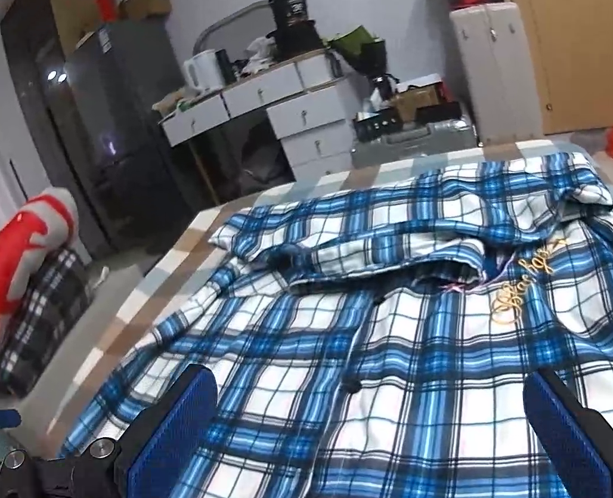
Of the two, the spot at (386, 124) and the spot at (575, 290), the farther is the spot at (386, 124).
Going straight from the spot at (178, 316) to the spot at (460, 189) covers 0.338 metres.
Between the spot at (180, 34) and the spot at (483, 401), the one that lies farther from the camera is the spot at (180, 34).
The spot at (460, 189) sits 0.373 metres from the camera.
The distance from the camera to the spot at (178, 316) comes out to 0.385 metres.
The spot at (198, 268) is at a depth of 0.538 metres.
The spot at (180, 34) and the spot at (575, 290) sit about 2.294 metres from each other.
The 3D distance between the spot at (386, 124) and the spot at (483, 401) comes to 1.156 metres.
